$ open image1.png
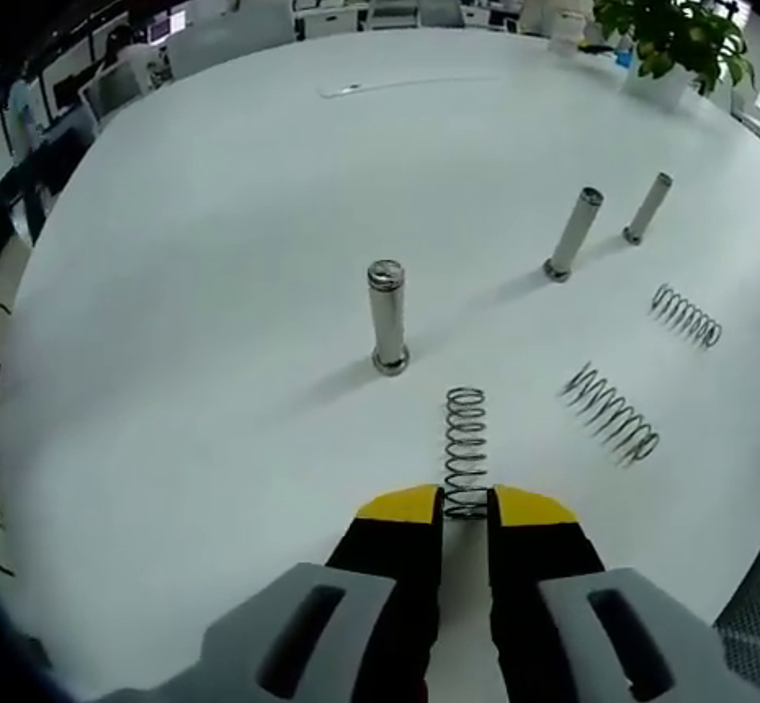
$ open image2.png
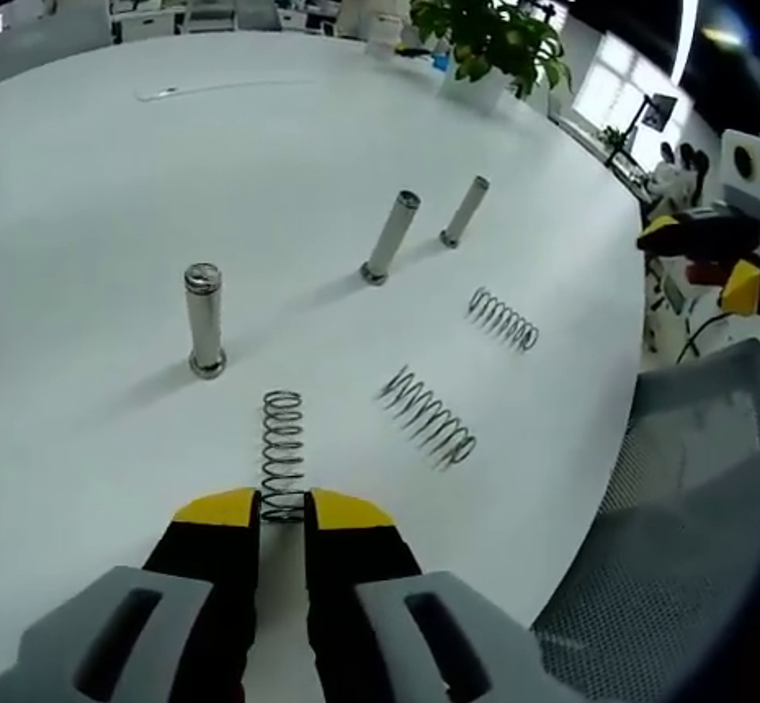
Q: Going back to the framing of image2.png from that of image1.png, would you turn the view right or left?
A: right
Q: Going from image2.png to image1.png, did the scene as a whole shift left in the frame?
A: no
